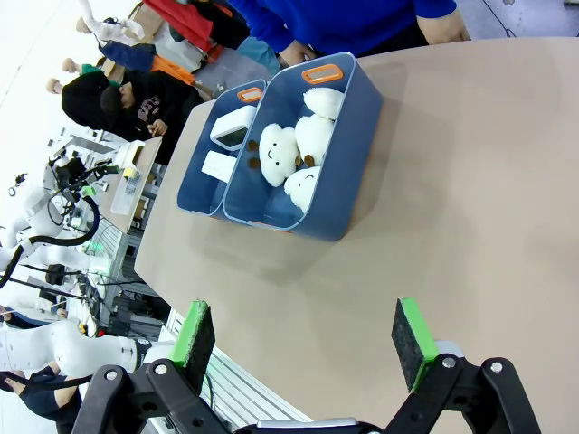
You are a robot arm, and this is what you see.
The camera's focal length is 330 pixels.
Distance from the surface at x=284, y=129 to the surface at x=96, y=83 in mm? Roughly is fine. 3046 millimetres.
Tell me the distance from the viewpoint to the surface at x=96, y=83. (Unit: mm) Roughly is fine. 2603 millimetres.
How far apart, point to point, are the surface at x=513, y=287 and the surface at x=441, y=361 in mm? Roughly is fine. 264 millimetres.
